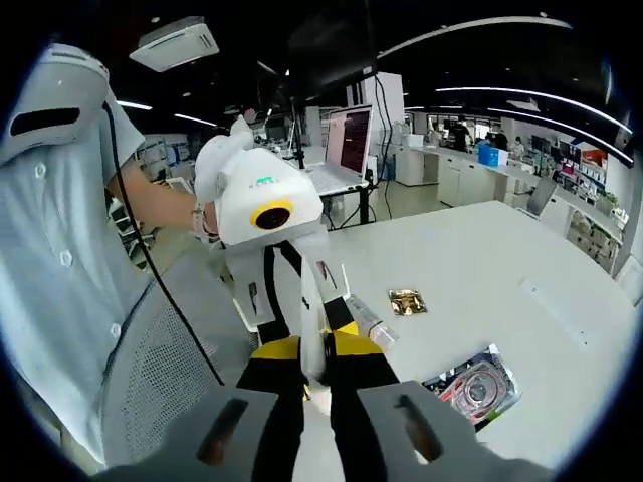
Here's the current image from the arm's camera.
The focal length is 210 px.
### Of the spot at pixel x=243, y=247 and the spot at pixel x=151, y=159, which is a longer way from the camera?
the spot at pixel x=151, y=159

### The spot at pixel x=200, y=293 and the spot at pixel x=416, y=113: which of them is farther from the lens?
the spot at pixel x=416, y=113

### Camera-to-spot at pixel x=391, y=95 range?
370.6cm

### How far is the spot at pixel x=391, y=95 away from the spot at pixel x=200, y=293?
508.2cm

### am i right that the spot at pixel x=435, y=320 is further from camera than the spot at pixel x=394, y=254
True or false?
false

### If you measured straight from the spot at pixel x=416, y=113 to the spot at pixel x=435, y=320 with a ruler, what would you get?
584.8cm

